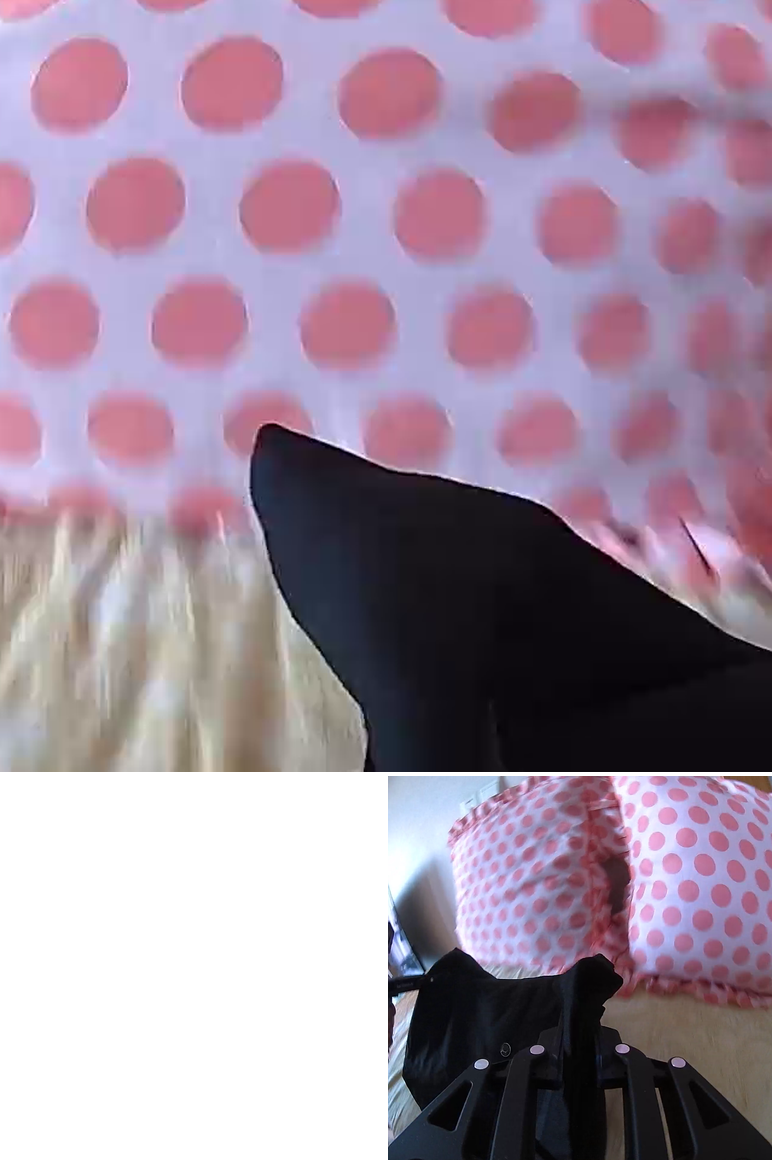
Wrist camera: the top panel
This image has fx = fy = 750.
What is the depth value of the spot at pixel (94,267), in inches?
roughly 8.2 in
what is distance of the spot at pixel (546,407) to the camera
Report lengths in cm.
roughly 24.7 cm
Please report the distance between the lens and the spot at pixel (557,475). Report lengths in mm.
roughly 256 mm
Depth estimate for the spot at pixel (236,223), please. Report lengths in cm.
roughly 21.1 cm
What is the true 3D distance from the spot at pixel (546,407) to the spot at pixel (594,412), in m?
roughly 0.018 m
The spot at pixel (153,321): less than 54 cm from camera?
yep
